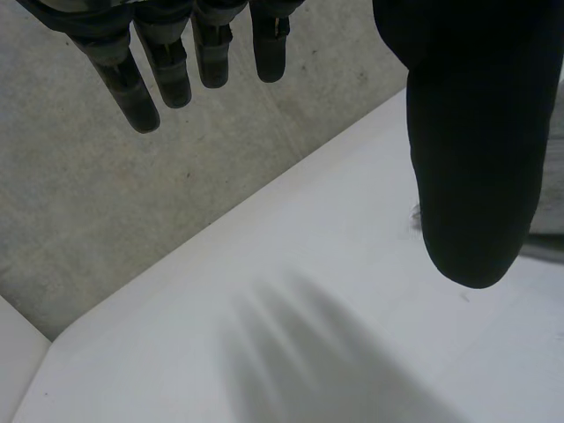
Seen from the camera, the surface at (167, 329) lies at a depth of 402 mm.
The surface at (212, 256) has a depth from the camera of 522 mm.
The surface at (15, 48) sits 523 mm from the camera.
